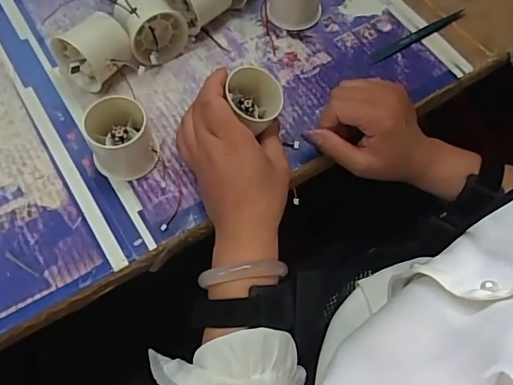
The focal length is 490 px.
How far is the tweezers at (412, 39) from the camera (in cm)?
51.6
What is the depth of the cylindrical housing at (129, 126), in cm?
42.0
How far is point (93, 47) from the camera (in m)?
0.43
